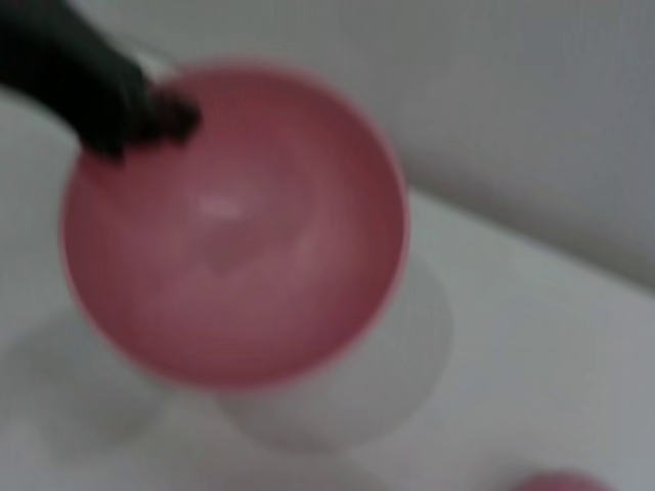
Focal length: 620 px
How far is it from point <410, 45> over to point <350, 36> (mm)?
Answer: 49
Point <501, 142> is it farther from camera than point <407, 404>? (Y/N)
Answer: Y
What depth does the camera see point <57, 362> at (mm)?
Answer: 382
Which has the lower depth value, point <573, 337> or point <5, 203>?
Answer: point <573, 337>
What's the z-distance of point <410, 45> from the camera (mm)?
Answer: 424
